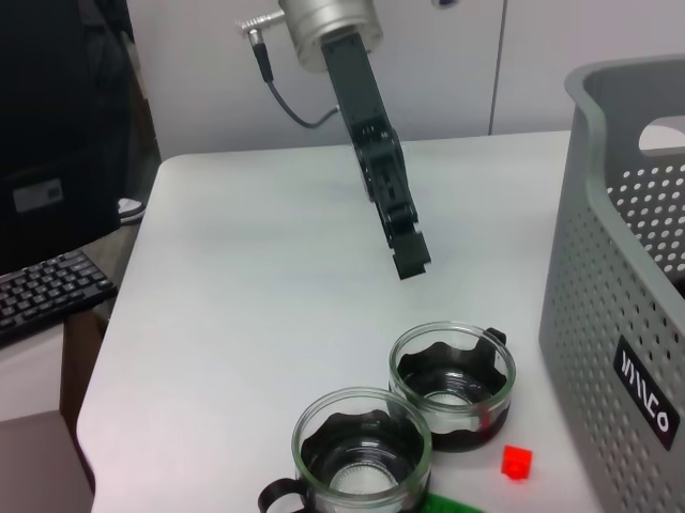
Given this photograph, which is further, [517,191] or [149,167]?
[149,167]

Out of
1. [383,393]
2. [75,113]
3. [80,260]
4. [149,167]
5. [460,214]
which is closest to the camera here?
[383,393]

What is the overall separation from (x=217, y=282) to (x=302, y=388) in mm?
146

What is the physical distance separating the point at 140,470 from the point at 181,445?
2.8 cm

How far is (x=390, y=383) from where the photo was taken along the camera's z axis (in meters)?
0.402

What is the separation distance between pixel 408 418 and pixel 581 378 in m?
0.102

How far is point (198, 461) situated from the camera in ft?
1.317

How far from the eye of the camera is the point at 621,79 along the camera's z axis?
39.7 cm

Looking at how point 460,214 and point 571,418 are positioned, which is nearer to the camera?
point 571,418

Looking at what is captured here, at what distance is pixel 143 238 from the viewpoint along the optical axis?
610mm

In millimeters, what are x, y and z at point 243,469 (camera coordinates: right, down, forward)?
(-64, 127, 395)

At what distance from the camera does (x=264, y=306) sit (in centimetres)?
52.1

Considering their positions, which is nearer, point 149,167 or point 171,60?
point 171,60

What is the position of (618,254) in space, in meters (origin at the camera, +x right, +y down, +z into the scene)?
(0.129, -0.003, 0.313)

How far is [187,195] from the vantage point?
2.202 feet

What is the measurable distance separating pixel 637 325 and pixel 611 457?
0.267 ft

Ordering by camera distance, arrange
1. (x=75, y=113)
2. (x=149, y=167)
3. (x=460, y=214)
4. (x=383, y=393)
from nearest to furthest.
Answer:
(x=383, y=393)
(x=460, y=214)
(x=75, y=113)
(x=149, y=167)

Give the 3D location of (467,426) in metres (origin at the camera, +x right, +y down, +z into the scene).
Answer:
(0.069, 0.098, 0.381)

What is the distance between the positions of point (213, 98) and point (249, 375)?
0.419 meters

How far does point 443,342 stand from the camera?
42.6cm

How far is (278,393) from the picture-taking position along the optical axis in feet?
1.454

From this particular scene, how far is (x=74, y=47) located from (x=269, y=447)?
0.500 meters

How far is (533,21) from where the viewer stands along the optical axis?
2.339 feet
